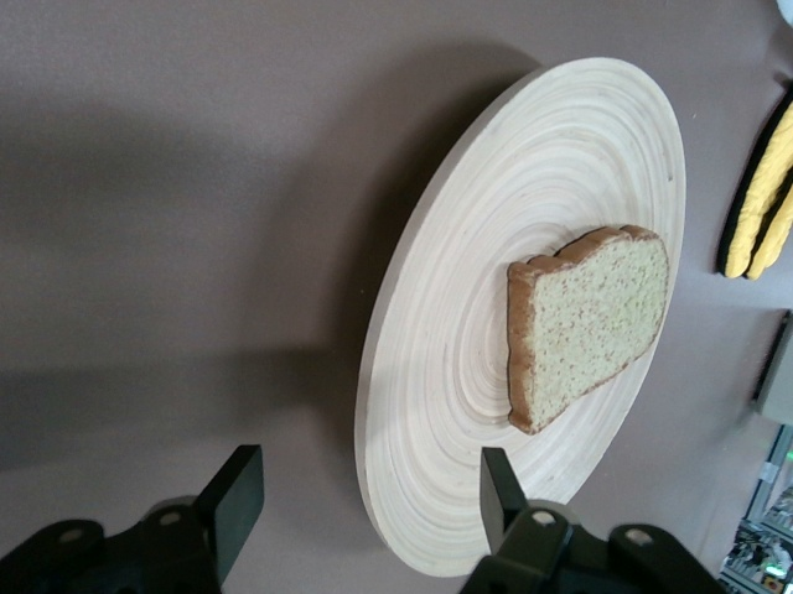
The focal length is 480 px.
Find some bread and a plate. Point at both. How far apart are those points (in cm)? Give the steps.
Bread: at (587, 306), depth ≈ 30.9 cm
Plate: at (574, 154), depth ≈ 26.8 cm
Offset in the image plane ≈ 8.9 cm
Depth offset = 30.9 − 26.8 = 4.1 cm
Straight-line distance = √(offset in the image plane² + depth offset²) = √(8.9² + 4.1²) = 9.8 cm
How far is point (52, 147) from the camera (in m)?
0.135
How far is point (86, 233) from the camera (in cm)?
14.6
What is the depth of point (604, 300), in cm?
31.7
